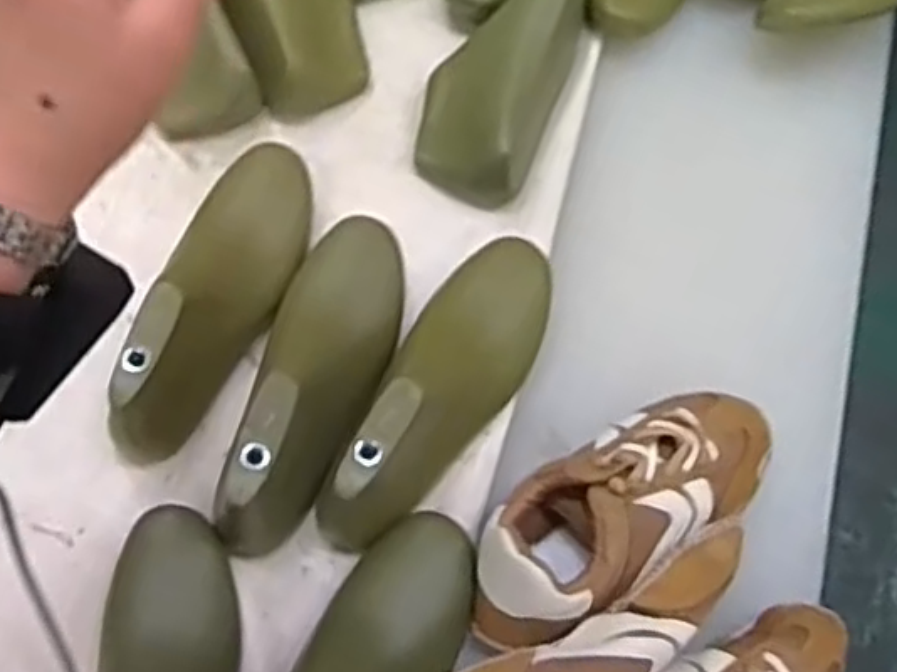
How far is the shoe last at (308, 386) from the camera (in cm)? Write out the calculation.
Opposite edges: (383, 223), (235, 556)
Physical size ≈ 23.0 cm
Size in pixels = √((383 - 235)² + (556 - 223)²) = 364 px
Focal length ≈ 990 px
Distance = focal length · physical size / size in pixels = 990 · 23.0 / 364 = 62.6 cm
